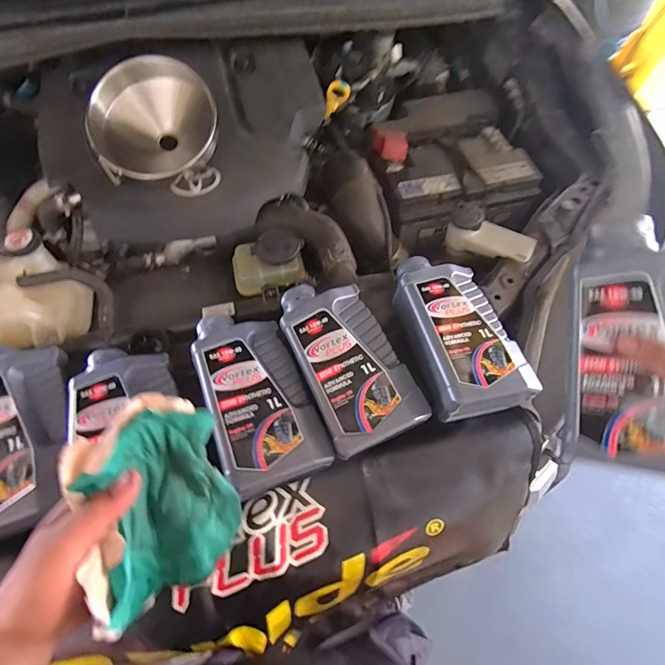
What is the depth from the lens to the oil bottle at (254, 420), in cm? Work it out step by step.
Edge pixels: (216, 315), (287, 482)
Physical span across the line of sight ≈ 21.5 cm
Span in pixels = √((287 − 216)² + (482 − 315)²) = 181 px
Focal length ≈ 400 px
Depth = focal length × physical span / span in pixels = 400 × 21.5 / 181 = 47.5 cm
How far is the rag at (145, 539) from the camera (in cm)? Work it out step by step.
Edge pixels: (134, 396), (133, 623)
Physical span across the line of sight ≈ 16.5 cm
Span in pixels = √((134 − 133)² + (623 − 396)²) = 227 px
Depth = focal length × physical span / span in pixels = 400 × 16.5 / 227 = 29.1 cm
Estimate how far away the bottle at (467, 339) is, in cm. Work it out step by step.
Edge pixels: (420, 256), (482, 415)
Physical span across the line of sight ≈ 21.7 cm
Span in pixels = √((482 − 420)² + (415 − 256)²) = 171 px
Depth = focal length × physical span / span in pixels = 400 × 21.7 / 171 = 50.8 cm
